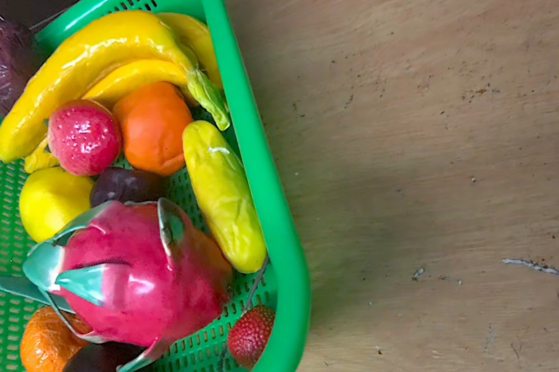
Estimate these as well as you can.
- width of the pink dragon fruit located at (144,277) (millimeters): 100
- distance camera to the pink dragon fruit located at (144,277) (millimeters): 252
